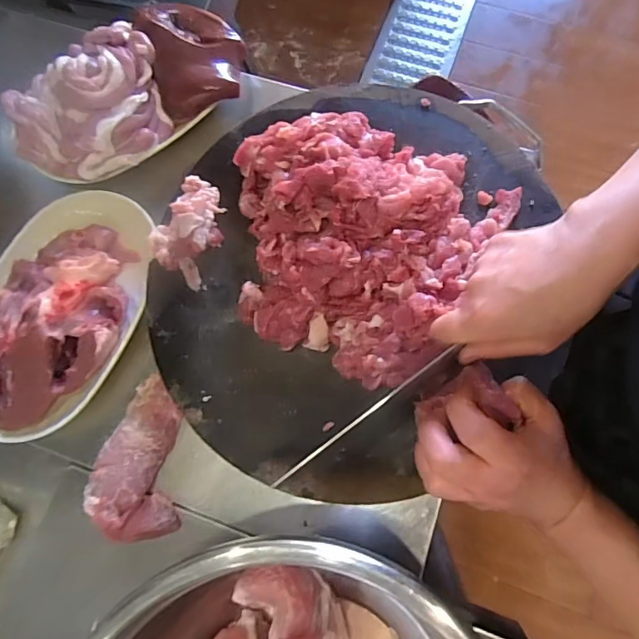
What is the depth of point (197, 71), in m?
0.442
